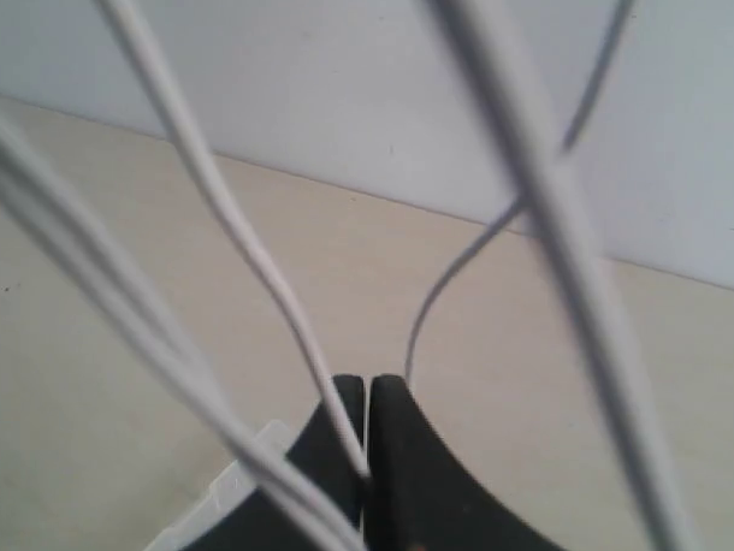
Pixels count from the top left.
The surface at (39, 160) closer than 20 centimetres to the lens? -> no
Distance of the surface at (196, 514) from the lens? Use cm. -> The depth is 27.1 centimetres.
Seen from the camera, which is farther off, the surface at (183, 21) or the surface at (200, 444)? -> The surface at (183, 21), I'd say.
